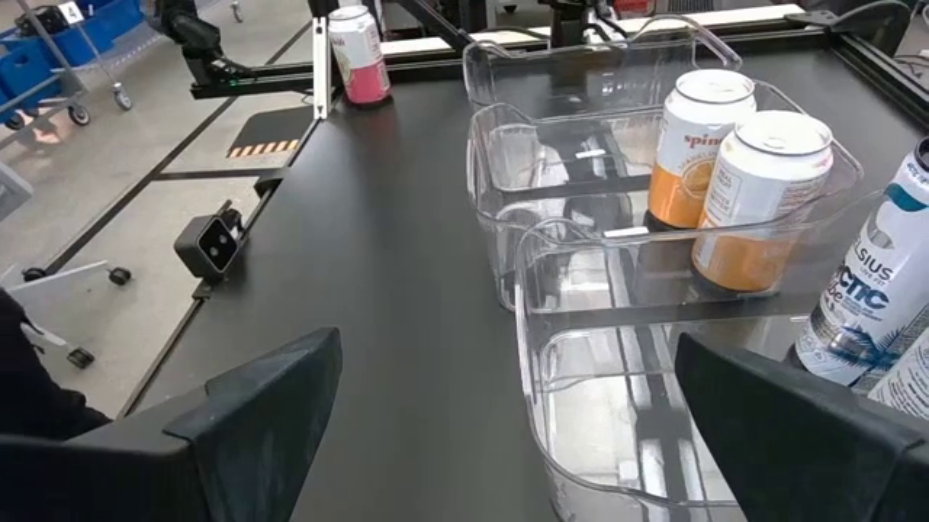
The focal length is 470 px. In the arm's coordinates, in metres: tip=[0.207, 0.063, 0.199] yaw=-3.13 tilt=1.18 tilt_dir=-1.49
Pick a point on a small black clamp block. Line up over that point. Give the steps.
Small black clamp block: pixel (208, 244)
Spot straight below the gripper: below the picture
Error right in the picture ≈ -0.282 m
Error up in the picture ≈ 0.269 m
Picture right, in the arm's axes = (cos(yaw), sin(yaw)) = (cos(-3.13), sin(-3.13)) = (-1.000, -0.012)
Picture up, in the arm's axes = (-sin(yaw), cos(yaw)) = (0.012, -1.000)
Move = error right × picture right + error up × picture up = -0.282 × (-1.000, -0.012) + 0.269 × (0.012, -1.000) = (0.285, -0.266) m
Goal = tip + move = (0.207, 0.063) + (0.285, -0.266) = (0.492, -0.203) m
Distance to move = √(0.285² + (-0.266)²) = 0.390 m
Lined up to begin with (within 0.02 m)? 0.390 ≥ 0.02, so no
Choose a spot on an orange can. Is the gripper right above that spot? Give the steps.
Orange can: pixel (711, 99)
Spot straight below the gripper: below the picture
Error right in the picture ≈ 0.159 m
Error up in the picture ≈ 0.267 m
Picture right, in the arm's axes = (cos(yaw), sin(yaw)) = (cos(-3.13), sin(-3.13)) = (-1.000, -0.012)
Picture up, in the arm's axes = (-sin(yaw), cos(yaw)) = (0.012, -1.000)
Move = error right × picture right + error up × picture up = 0.159 × (-1.000, -0.012) + 0.267 × (0.012, -1.000) = (-0.156, -0.269) m
Goal = tip + move = (0.207, 0.063) + (-0.156, -0.269) = (0.051, -0.206) m
Distance to move = √((-0.156)² + (-0.269)²) = 0.311 m
Lined up (within 0.02 m)? 0.311 ≥ 0.02, so no
